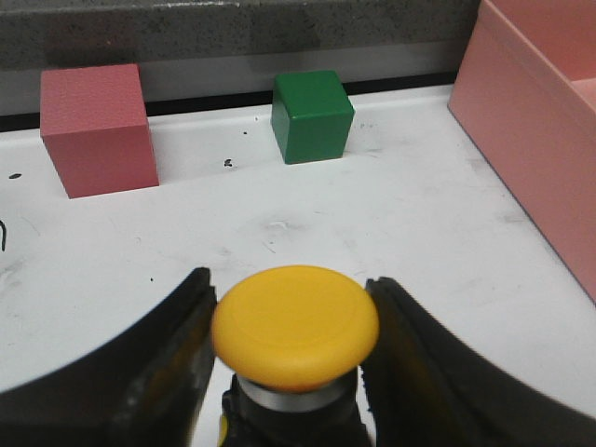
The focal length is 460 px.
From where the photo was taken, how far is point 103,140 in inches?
10.84

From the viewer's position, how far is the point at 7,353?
0.245m

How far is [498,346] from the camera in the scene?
282mm

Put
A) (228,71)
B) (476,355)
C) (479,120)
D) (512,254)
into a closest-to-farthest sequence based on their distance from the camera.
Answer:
(476,355)
(512,254)
(228,71)
(479,120)

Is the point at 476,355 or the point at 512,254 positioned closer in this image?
the point at 476,355

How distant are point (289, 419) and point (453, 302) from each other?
0.229m

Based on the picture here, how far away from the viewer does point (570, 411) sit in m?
0.067

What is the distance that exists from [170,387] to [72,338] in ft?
0.675

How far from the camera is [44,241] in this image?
11.31 inches

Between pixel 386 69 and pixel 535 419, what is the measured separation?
364 mm

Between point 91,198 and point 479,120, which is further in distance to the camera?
point 479,120

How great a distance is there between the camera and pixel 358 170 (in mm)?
355

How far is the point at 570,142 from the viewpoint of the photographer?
29.5cm

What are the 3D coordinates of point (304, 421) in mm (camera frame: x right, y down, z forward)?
(1, 45, 94)

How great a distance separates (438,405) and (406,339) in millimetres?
16

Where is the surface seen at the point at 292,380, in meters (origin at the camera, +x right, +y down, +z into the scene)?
(-0.001, 0.034, 0.087)

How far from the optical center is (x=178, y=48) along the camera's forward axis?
0.319 metres

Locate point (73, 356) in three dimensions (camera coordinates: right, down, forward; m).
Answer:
(-0.122, 0.083, 0.249)

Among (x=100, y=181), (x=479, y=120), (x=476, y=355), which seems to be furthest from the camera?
(x=479, y=120)

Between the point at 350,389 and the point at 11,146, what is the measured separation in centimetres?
32.3

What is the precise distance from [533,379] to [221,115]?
284 mm

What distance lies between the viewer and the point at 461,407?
69 mm

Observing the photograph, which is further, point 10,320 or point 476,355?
point 10,320
